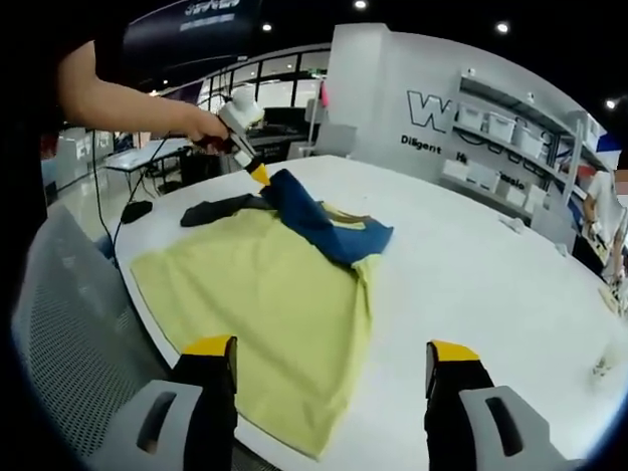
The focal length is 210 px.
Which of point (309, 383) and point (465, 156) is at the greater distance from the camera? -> Point (465, 156)
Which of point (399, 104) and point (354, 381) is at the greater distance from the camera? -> Point (399, 104)
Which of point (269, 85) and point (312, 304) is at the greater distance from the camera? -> Point (269, 85)
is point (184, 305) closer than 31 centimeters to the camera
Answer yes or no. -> Yes
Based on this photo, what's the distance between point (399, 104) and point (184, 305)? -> 288.8 centimeters
